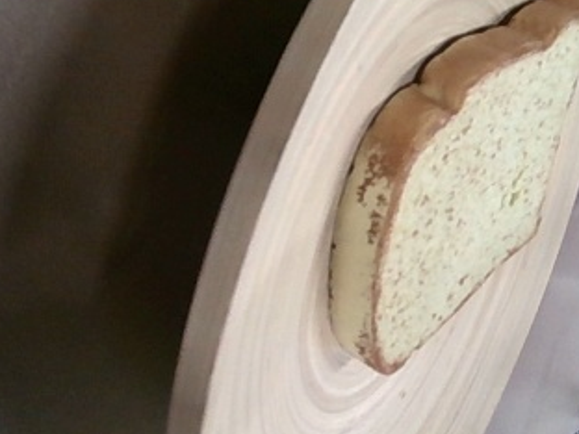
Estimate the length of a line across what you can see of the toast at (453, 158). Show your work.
Actual size ≈ 12.0 cm
Opposite edges: (391, 374), (493, 25)
Size in pixels = √((493 − 391)² + (374 − 25)²) = 364 px
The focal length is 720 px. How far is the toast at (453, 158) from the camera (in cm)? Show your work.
Distance = focal length × actual size / size in pixels = 720 × 12.0 / 364 = 23.7 cm
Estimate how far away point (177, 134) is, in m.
0.166
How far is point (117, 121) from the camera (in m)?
0.150
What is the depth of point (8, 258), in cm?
13.8
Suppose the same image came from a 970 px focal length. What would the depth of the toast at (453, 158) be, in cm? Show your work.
Distance = focal length × actual size / size in pixels = 970 × 12.0 / 364 = 32.0 cm
